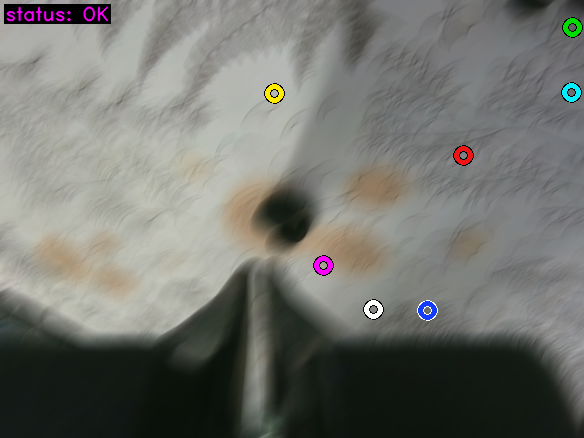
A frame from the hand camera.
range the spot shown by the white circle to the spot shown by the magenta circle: 3.8 centimetres
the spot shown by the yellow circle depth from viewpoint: 14.9 centimetres
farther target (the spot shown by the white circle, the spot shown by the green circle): The spot shown by the white circle
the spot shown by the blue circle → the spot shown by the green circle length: 13.0 centimetres
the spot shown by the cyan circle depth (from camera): 12.5 centimetres
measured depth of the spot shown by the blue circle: 20.0 centimetres
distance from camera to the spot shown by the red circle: 14.5 centimetres
